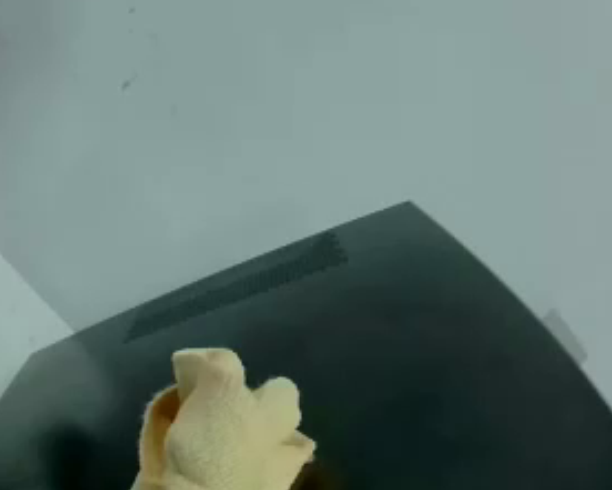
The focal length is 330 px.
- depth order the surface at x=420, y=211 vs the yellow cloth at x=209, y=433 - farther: the surface at x=420, y=211
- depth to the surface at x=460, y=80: 49 cm
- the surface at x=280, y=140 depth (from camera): 48 cm
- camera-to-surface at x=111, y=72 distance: 40 cm
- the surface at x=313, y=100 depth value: 47 cm
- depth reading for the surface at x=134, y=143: 44 cm
